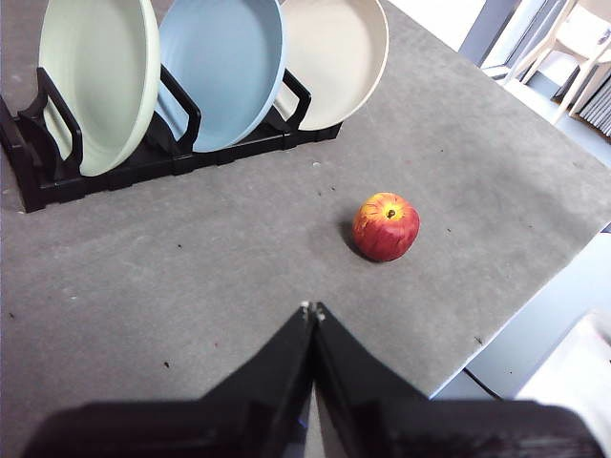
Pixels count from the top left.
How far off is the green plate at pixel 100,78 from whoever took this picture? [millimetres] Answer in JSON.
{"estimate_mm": 428}
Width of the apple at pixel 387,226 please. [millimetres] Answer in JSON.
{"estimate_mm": 69}
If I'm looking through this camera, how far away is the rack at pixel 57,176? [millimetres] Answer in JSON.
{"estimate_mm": 411}
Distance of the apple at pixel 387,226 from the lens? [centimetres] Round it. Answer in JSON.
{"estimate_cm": 46}
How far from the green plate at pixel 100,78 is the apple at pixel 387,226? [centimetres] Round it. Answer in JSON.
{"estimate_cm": 32}
